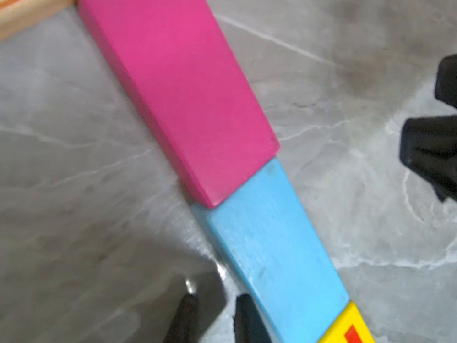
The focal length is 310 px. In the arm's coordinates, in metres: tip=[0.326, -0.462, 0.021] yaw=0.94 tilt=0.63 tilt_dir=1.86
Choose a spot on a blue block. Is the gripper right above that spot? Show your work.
Blue block: pixel (272, 258)
Where the gripper would land: (207, 304)
Gap right in the image ≈ 0.015 m
Gap up in the image ≈ 0.016 m
Image right, in the arm's axes = (cos(yaw), sin(yaw)) = (cos(0.94), sin(0.94)) = (0.590, 0.808)
Image up, in the arm's axes = (-sin(yaw), cos(yaw)) = (-0.808, 0.590)
Move = gap right × image right + gap up × image up = 0.015 × (0.590, 0.808) + 0.016 × (-0.808, 0.590) = (-0.004, 0.022) m
Target = tip + move = (0.326, -0.462) + (-0.004, 0.022) = (0.322, -0.440) m
Length of the move = √((-0.004)² + 0.022²) = 0.022 m
Lined up (within 0.02 m)? 0.022 ≥ 0.02, so no
